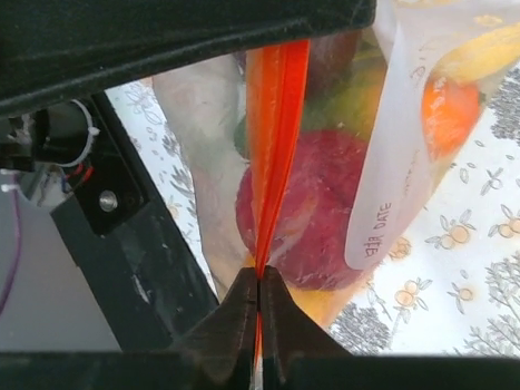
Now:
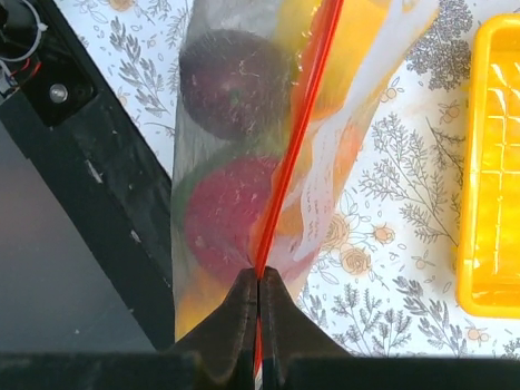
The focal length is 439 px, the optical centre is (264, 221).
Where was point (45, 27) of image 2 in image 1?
[97, 131]
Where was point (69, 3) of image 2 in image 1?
[124, 103]
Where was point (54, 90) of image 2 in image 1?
[103, 198]
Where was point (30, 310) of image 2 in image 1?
out of view
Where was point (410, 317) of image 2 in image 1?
out of view
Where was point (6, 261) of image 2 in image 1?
hidden
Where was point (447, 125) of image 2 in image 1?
out of view
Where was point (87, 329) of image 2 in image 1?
out of view
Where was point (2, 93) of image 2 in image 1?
[57, 195]
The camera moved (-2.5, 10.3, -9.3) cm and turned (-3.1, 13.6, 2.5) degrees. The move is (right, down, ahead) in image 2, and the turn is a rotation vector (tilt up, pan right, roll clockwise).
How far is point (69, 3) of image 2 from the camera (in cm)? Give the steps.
In image 1: (124, 103)
Lens distortion: small
Corrected for the turn = (124, 103) rotated by (3.1, -13.6, -2.5) degrees = (-13, 71)
Shift in x = -13 - 69 = -82 px
Pixels from centre = -13 - 264 = -277 px
Depth = (focal length * move right - pixels from centre * move ahead) / shift = (439 * (-2.5) - (-277) * (-9.3)) / (-82) = (-1097.5 - 2576.1) / (-82) = -3673.6 / (-82) = 44.8 cm
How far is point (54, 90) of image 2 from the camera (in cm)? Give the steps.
In image 1: (103, 198)
Lens distortion: small
Corrected for the turn = (103, 198) rotated by (3.1, -13.6, -2.5) degrees = (-32, 180)
Shift in y = 180 - 90 = 90 px
Pixels from centre = 180 - 221 = -41 px
Depth = (focal length * move down - pixels from centre * move ahead) / shift = (439 * 10.3 - (-41) * (-9.3)) / 90 = (4521.7 - 381.3) / 90 = 4140.4 / 90 = 46.0 cm
